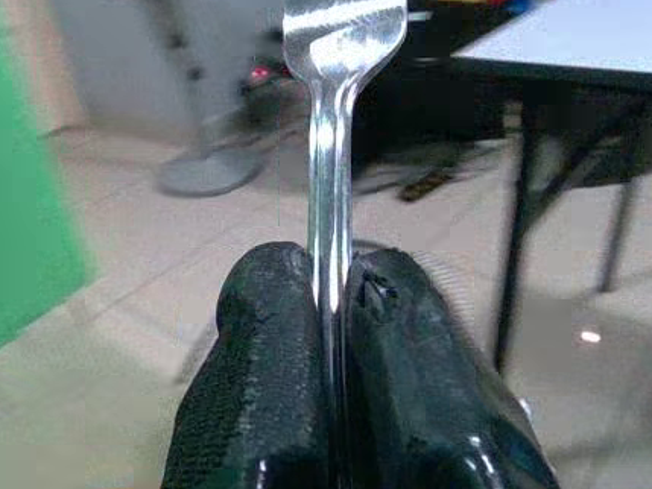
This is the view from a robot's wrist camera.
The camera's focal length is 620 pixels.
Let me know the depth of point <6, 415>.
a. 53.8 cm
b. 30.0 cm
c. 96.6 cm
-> b.
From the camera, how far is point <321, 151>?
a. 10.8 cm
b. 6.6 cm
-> a.
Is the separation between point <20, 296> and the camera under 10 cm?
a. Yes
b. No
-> b.
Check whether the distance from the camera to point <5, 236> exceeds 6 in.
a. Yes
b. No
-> a.
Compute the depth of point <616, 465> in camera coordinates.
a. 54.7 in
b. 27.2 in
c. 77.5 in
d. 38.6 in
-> d.
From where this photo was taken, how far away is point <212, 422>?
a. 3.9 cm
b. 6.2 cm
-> b.
